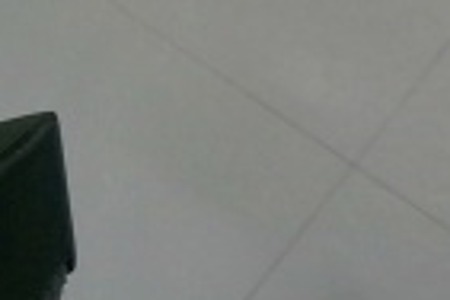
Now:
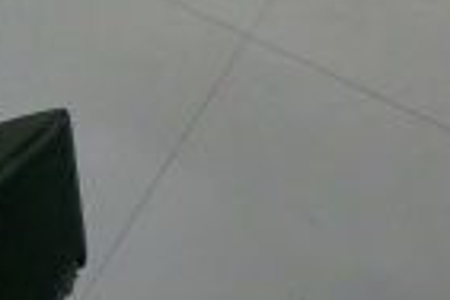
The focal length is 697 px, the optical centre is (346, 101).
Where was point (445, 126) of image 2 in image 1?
out of view
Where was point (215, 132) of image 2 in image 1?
[307, 264]
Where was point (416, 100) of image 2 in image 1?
out of view
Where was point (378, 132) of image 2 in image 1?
out of view
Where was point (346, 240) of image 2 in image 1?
out of view
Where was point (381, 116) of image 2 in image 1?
out of view
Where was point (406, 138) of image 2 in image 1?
out of view
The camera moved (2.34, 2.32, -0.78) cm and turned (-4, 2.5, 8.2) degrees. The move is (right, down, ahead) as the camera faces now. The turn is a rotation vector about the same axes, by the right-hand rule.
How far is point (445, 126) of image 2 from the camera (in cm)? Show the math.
In image 1: out of view, so can't triangulate
Estimated depth ≈ 18.9 cm
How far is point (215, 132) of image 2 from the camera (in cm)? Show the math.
In image 1: (307, 264)
Lens distortion: small
Corrected for the turn = (307, 264) rotated by (4, -2.5, -8.2) degrees = (297, 220)
Shift in y = 220 − 132 = 88 px
Pixels from centre = 220 − 101 = 119 px
Depth = (focal length × move down − pixels from centre × move ahead) / shift = (697 × 2.32 − 119 × (-0.78)) / 88 = (1617.04 − (-92.82)) / 88 = 1709.86 / 88 = 19.4 cm
